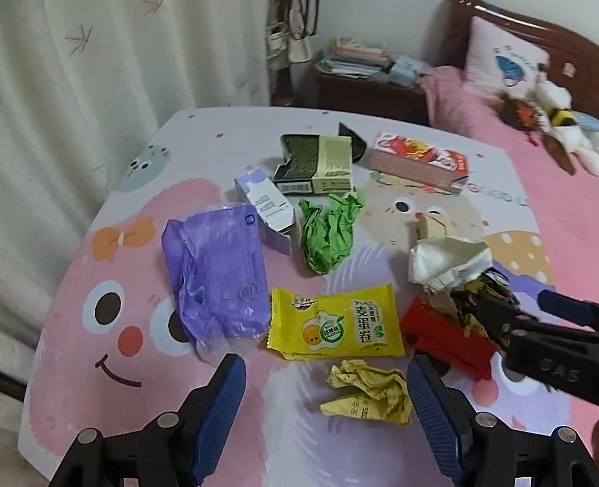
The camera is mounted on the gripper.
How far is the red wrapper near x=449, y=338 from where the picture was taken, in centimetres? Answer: about 23.6 cm
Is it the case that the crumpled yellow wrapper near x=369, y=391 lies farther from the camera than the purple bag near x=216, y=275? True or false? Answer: false
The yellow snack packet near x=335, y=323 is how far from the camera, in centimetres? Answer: about 26.0 cm
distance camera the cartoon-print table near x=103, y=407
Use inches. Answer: about 9.4 in
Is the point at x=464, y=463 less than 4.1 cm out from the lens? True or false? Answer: false
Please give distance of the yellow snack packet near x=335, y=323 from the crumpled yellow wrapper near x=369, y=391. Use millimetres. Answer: about 68 mm
